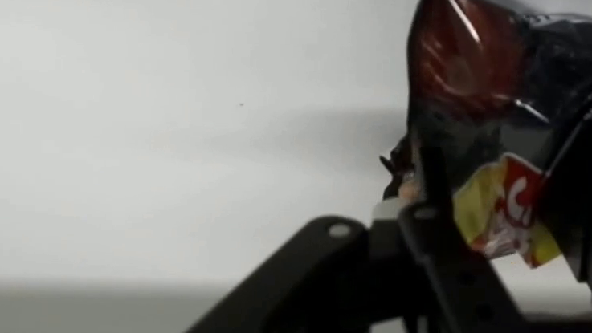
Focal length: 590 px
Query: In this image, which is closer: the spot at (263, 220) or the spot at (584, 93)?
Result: The spot at (584, 93).
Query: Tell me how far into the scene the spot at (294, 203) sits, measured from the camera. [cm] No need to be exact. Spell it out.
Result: Twenty-six centimetres.
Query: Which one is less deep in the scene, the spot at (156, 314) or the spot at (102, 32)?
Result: The spot at (102, 32).
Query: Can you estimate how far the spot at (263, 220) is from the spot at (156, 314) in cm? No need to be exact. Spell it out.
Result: Thirteen centimetres.
